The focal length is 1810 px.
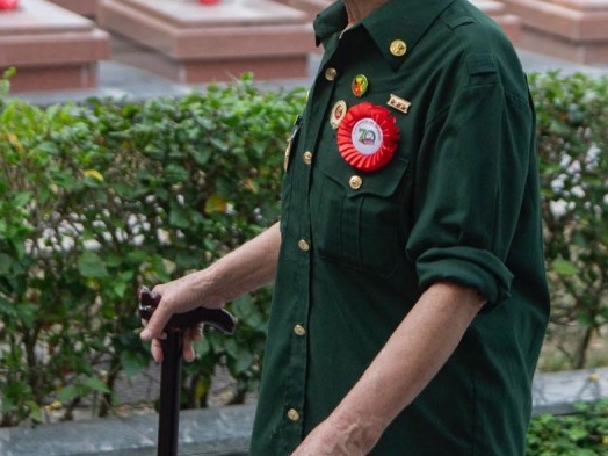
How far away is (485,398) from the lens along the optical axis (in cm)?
275

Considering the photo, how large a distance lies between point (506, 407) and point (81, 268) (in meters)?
2.31

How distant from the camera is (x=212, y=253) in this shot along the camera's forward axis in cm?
510

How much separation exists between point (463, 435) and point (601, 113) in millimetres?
2990

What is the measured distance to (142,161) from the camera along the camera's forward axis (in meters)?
5.06

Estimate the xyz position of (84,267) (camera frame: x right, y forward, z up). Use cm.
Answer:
(-59, 490, -10)

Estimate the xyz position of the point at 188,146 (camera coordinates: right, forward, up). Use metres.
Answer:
(-0.32, 5.04, 0.22)

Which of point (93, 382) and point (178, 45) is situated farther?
point (178, 45)

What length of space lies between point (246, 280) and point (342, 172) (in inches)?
17.3

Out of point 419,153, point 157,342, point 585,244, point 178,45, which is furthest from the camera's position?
point 178,45

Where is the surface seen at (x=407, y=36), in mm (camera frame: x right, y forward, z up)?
(157, 2740, 290)

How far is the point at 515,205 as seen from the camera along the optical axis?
2.68 metres

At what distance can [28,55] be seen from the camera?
1316cm

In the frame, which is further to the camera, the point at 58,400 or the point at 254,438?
the point at 58,400

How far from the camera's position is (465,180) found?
2600 millimetres

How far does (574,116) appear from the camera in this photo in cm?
552

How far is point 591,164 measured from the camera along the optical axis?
5590 millimetres

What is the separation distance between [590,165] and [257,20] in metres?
8.40

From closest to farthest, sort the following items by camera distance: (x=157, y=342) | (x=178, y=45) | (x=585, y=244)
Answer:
(x=157, y=342)
(x=585, y=244)
(x=178, y=45)

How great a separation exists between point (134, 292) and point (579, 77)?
1.65 meters

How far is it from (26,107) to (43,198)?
0.34 meters

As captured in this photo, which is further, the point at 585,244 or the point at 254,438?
the point at 585,244

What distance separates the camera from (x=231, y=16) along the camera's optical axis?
13832mm
